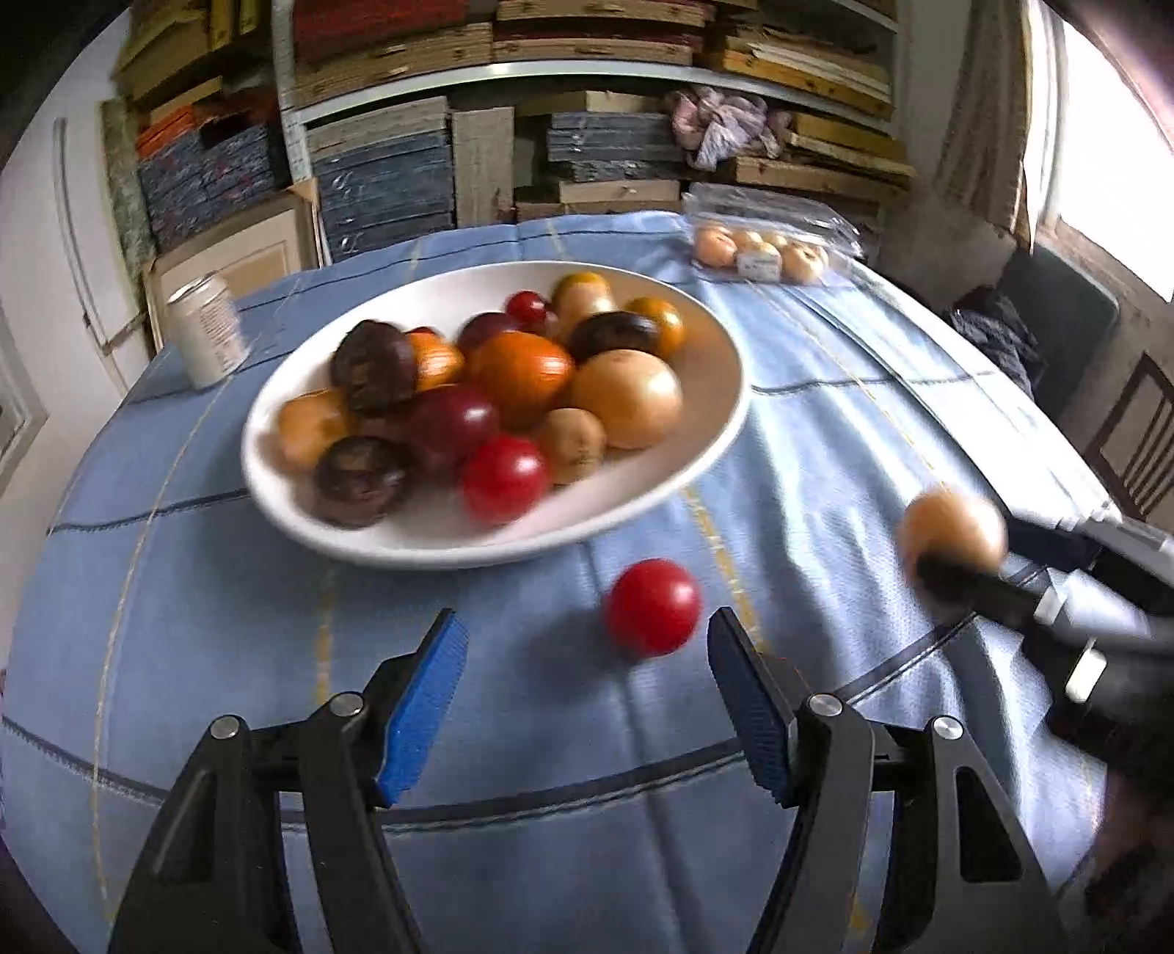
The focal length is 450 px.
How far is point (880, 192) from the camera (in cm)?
99.9
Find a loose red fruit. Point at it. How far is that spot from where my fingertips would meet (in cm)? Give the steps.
Where the fingertips would meet: at (588, 617), depth ≈ 13.1 cm
Loose red fruit: at (654, 606), depth ≈ 13.0 cm
Forward = object depth − fingertip depth = 13.0 − 13.1 = -0.1 cm
Right of the fingertips ≈ 1.9 cm
Down from the fingertips ≈ -0.3 cm
Straight-line distance = √(forward² + right² + down²) = √((-0.1)² + 1.9² + (-0.3)²) = 1.9 cm
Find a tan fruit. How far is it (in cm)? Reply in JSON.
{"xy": [954, 525], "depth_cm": 10.9}
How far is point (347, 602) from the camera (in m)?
0.157
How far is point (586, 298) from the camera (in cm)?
21.8
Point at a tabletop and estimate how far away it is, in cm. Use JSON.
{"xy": [844, 412], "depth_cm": 23.5}
